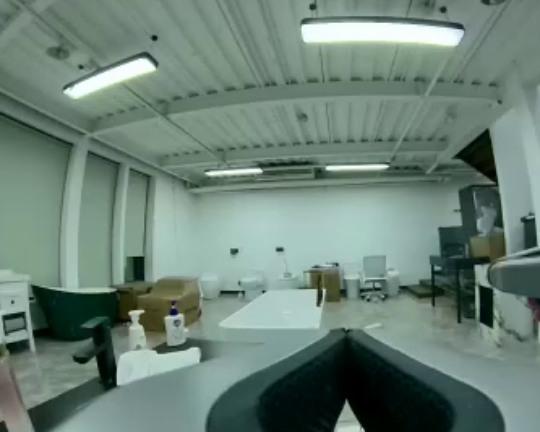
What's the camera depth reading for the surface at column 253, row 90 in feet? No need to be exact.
9 ft
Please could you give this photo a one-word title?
Workshop
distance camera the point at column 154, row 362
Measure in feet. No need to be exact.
2 ft
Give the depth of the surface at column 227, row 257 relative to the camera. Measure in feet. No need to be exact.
19 ft
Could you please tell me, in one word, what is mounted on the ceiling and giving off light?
Lights
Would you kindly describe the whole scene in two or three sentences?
This is a large indoor room with white walls, a pale ribbed ceiling and tall covered windows along the left side. Bathtub-like items, brown boxes, an office chair and a dark table are spread around the floor. Dark gripper fingers and two pump bottles appear in the foreground.
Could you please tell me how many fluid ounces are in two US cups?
Two US cups contain 16 US fluid ounces.
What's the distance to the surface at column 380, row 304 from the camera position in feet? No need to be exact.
13 ft
